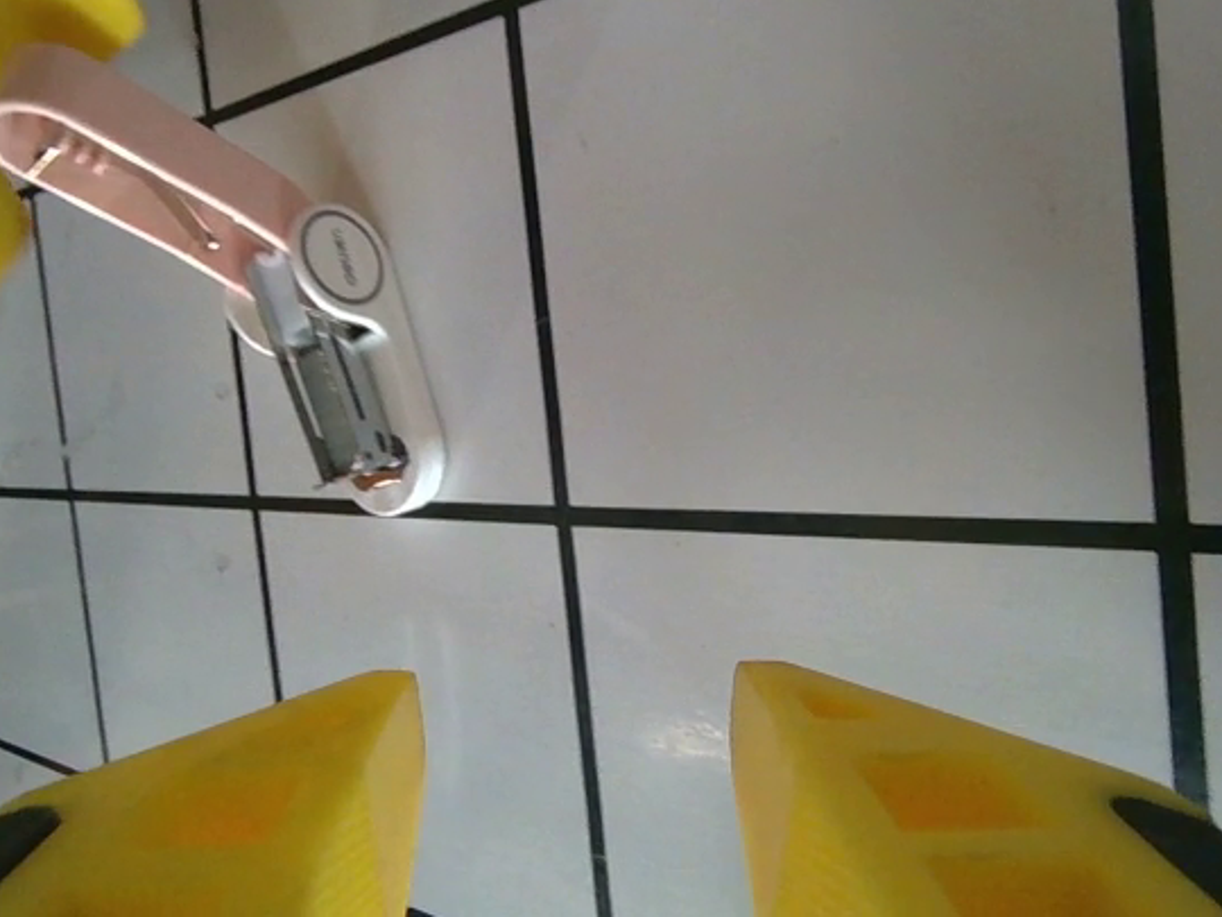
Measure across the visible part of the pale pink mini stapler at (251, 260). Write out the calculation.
True span ≈ 10.7 cm
Edges: (38, 46), (444, 455)
Span in pixels = sqrt((444 - 38)^2 + (455 - 46)^2) = 576 px
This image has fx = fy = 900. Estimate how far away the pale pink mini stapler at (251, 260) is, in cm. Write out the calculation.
Depth = focal length * true span / span in pixels = 900 * 10.7 / 576 = 16.7 cm
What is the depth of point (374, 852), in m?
0.074
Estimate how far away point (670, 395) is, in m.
0.160
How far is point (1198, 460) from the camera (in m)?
0.116
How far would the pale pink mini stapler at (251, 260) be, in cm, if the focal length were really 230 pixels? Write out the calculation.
Depth = focal length * true span / span in pixels = 230 * 10.7 / 576 = 4.3 cm
